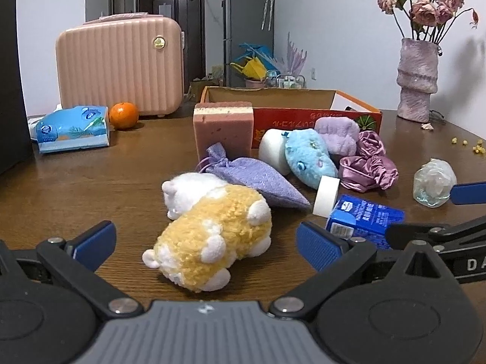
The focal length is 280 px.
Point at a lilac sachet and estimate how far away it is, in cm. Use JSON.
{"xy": [255, 178], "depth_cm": 25.3}
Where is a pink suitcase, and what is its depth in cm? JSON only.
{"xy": [119, 64], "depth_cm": 59.4}
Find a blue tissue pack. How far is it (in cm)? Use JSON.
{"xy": [72, 127], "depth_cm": 45.0}
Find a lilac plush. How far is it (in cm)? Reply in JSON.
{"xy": [338, 135], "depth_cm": 35.7}
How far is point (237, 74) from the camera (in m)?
3.066
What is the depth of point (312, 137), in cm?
33.6
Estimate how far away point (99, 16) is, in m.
2.775
